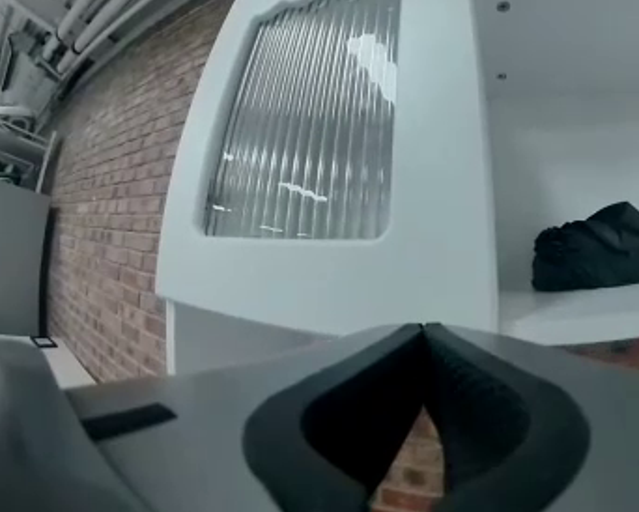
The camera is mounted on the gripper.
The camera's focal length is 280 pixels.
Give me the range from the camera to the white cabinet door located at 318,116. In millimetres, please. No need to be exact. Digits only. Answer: 210
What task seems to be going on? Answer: Possibly opening or closing a cabinet door
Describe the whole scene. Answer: A gripper with dark fingertips is in front of a white cabinet whose door has a ribbed glass panel. A black, crumpled fabric item sits inside the cabinet on the right. A brick wall runs along the left, with pipes overhead.
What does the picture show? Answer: A gripper's closed fingers in front of a white cabinet with an open, ribbed-glass door and a dark, crumpled fabric item inside.
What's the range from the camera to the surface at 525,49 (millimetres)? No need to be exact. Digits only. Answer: 220
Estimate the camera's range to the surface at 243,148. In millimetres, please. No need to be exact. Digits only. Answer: 251
